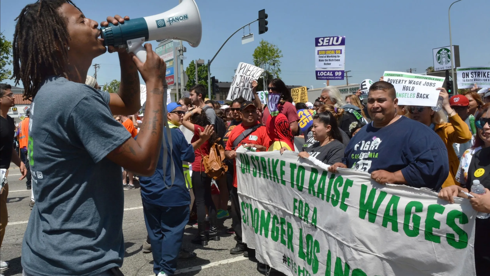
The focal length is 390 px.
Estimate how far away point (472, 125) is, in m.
5.059
